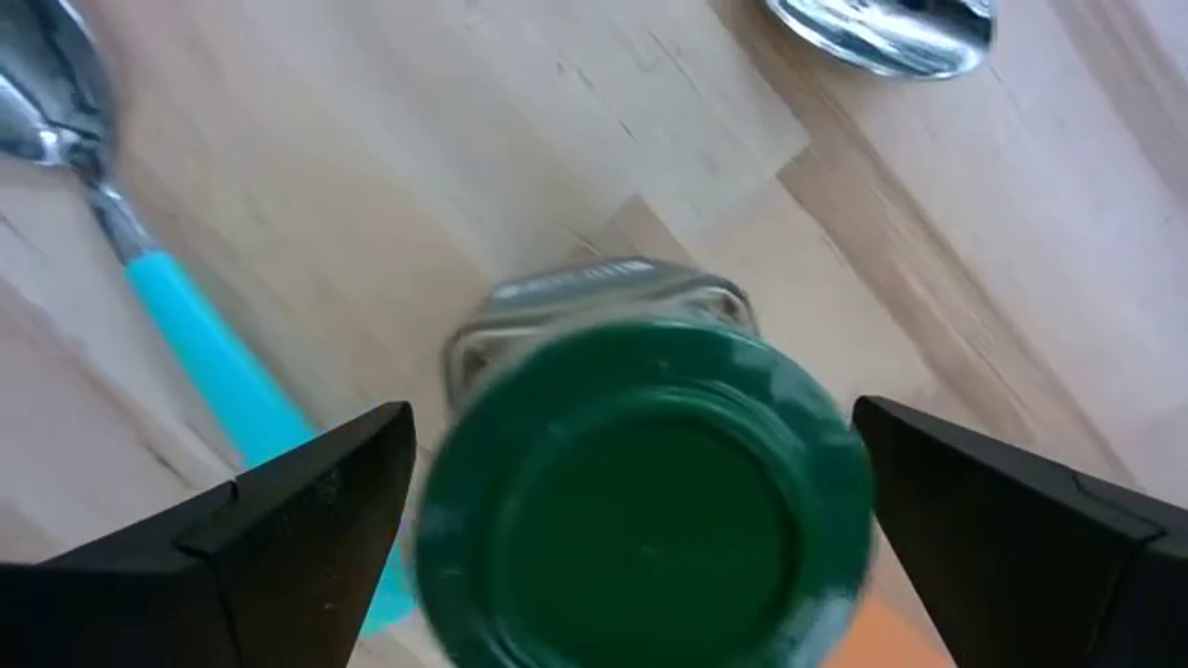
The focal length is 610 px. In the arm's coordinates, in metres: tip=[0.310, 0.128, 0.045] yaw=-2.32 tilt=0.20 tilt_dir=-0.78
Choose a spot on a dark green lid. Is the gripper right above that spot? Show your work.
Dark green lid: at (646, 492)
Where the gripper would land: (649, 433)
Error right in the picture ≈ -0.005 m
Error up in the picture ≈ 0.010 m (measured parallel to the ground, though from here the point appears below the landing spot)
Picture right, in the arm's axes = (cos(yaw), sin(yaw)) = (cos(-2.32), sin(-2.32)) = (-0.681, -0.732)
Picture up, in the arm's axes = (-sin(yaw), cos(yaw)) = (0.732, -0.681)
Move = error right × picture right + error up × picture up = -0.005 × (-0.681, -0.732) + 0.010 × (0.732, -0.681) = (0.011, -0.003) m
Goal = tip + move = (0.310, 0.128) + (0.011, -0.003) = (0.321, 0.125) m
Distance to move = √(0.011² + (-0.003)²) = 0.011 m
Lined up (within 0.02 m)? 0.011 < 0.02, so yes
